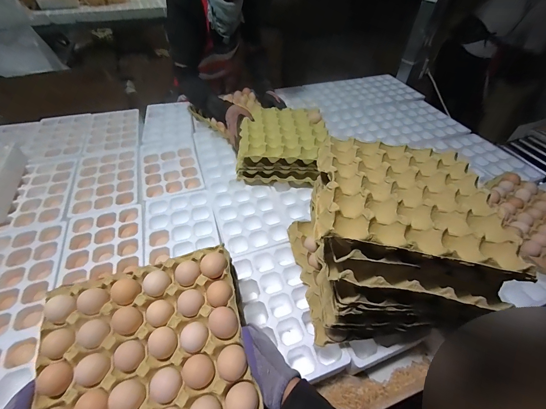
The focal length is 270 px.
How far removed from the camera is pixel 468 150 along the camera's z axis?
3.511ft

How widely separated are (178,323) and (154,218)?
16.24 inches

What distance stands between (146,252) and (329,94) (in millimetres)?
1165

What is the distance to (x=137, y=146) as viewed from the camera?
3.182ft

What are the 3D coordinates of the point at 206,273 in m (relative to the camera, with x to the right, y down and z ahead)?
(-0.108, 0.113, 0.433)

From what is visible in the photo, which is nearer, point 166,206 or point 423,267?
point 423,267

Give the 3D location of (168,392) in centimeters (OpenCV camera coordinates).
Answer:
(-13.9, 25.0, 35.5)

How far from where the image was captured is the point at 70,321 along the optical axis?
1.314 feet

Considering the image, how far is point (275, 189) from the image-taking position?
842 millimetres

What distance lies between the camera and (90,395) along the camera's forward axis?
13.89 inches

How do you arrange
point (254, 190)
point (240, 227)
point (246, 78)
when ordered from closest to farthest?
point (240, 227) < point (254, 190) < point (246, 78)

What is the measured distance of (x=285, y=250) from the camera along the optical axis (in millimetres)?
688

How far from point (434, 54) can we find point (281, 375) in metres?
2.668

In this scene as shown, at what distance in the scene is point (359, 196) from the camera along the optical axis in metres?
0.409

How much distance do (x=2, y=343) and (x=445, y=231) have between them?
0.821 meters

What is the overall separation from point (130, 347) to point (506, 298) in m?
0.790

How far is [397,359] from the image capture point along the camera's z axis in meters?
0.592

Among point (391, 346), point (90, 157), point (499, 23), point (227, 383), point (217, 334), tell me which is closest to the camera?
point (227, 383)

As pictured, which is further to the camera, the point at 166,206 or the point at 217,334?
the point at 166,206

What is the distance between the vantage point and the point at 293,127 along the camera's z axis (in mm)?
871

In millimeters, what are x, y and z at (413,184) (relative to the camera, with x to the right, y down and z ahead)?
(240, -34, 455)

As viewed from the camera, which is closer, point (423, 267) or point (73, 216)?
point (423, 267)

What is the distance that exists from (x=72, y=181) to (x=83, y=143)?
212mm
